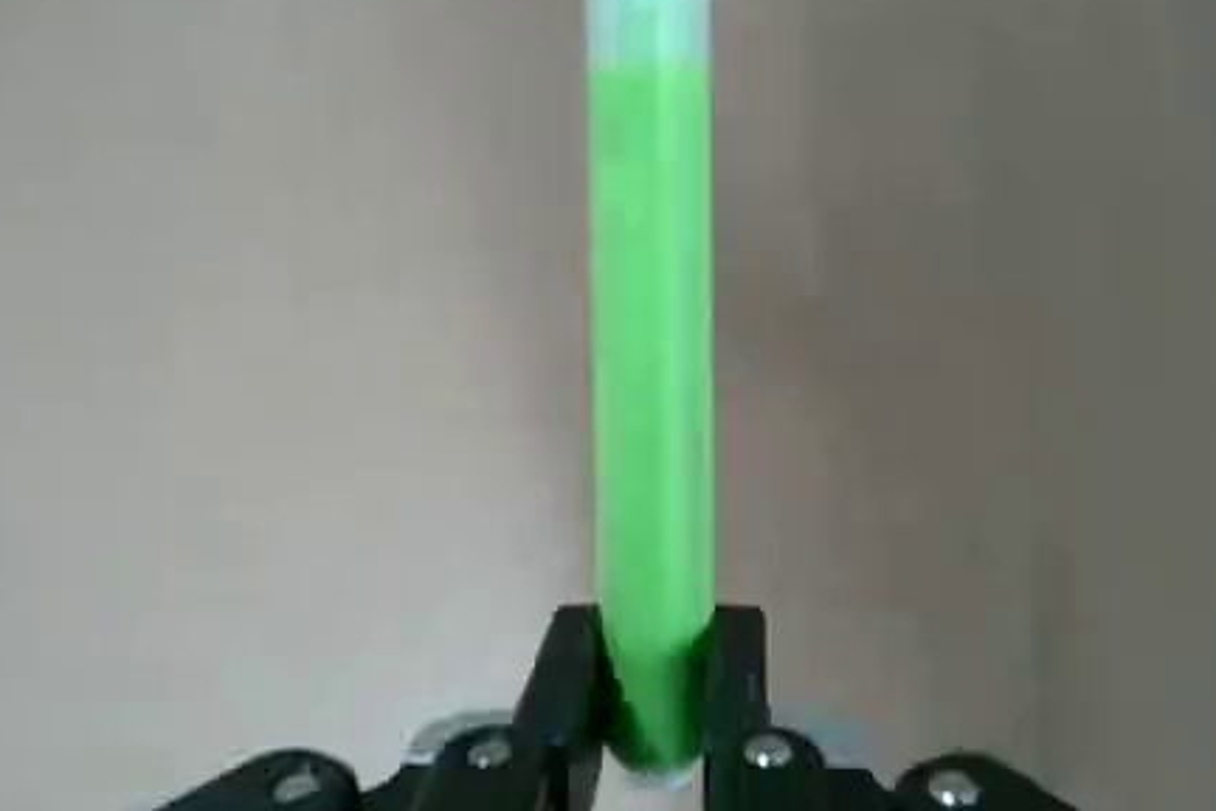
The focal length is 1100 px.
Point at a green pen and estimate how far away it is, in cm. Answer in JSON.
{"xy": [651, 243], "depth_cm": 13.5}
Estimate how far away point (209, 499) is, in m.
0.35
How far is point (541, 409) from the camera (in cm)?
35.6
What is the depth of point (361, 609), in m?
0.35
